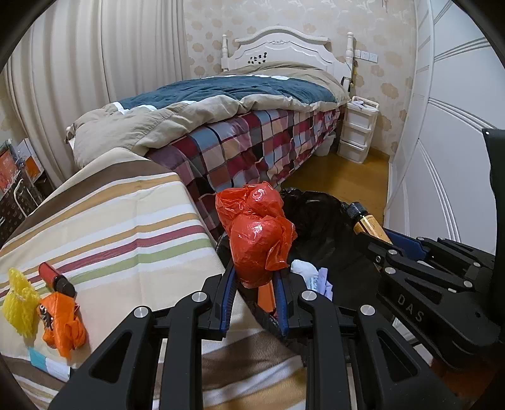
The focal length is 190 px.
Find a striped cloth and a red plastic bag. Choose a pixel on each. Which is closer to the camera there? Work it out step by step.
Striped cloth: at (123, 229), depth ≈ 18.0 cm
Red plastic bag: at (260, 232), depth ≈ 10.0 cm
Comparison: 10.0 < 18.0
Closer: red plastic bag
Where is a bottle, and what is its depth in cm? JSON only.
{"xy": [363, 221], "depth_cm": 15.1}
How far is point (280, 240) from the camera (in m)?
0.101
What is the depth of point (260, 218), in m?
0.111
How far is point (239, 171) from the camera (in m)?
0.583
